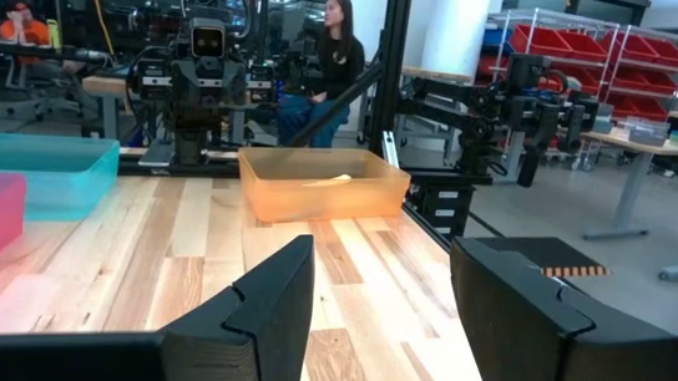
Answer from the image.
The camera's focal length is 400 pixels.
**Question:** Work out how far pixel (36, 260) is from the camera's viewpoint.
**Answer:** Approx. 0.432 m

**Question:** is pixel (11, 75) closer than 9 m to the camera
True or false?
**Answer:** True

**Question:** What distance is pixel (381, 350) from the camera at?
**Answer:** Approx. 0.362 m

